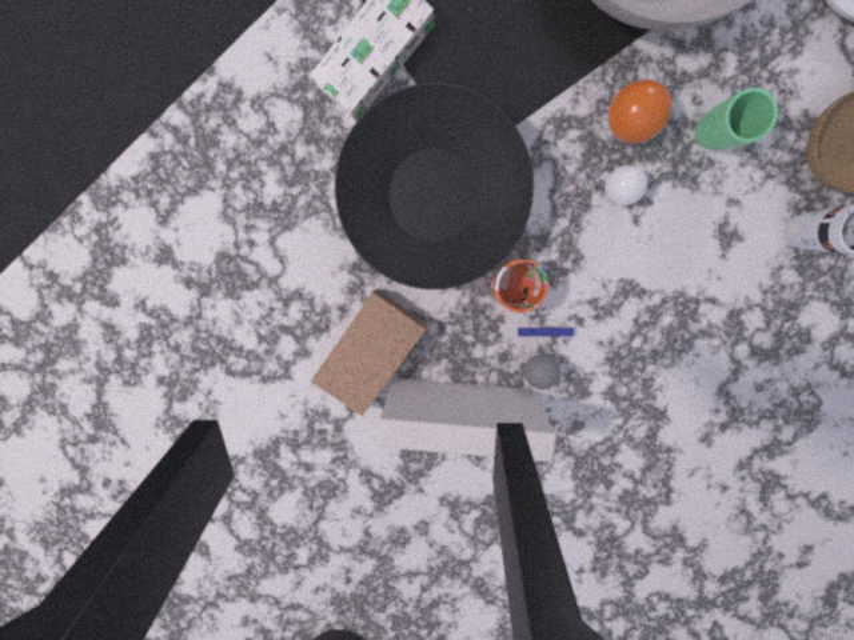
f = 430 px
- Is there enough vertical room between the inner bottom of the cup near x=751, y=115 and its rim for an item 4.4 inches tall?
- no
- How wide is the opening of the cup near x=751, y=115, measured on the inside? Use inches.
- 1.6 inches
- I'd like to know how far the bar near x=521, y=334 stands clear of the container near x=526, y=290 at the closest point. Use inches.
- 1.0 inches
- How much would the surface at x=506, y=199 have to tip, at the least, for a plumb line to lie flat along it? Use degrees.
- 45 degrees
